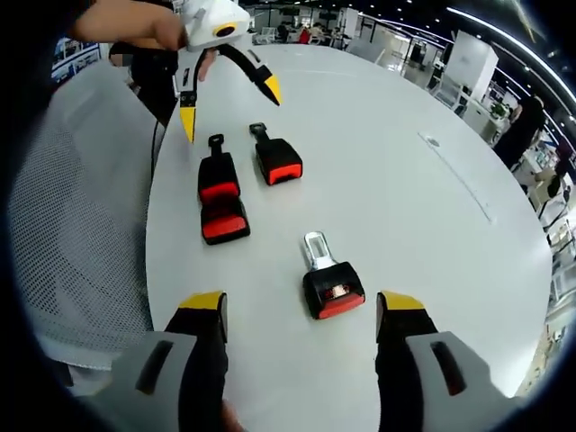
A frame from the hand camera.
The distance from the camera to the surface at column 291, row 266 is 193mm.
The estimated distance from the surface at column 382, row 288 to the surface at column 356, row 346 is 70mm.
Measured from the camera, the closer of the surface at column 248, row 172 and the surface at column 382, row 288 is the surface at column 382, row 288.
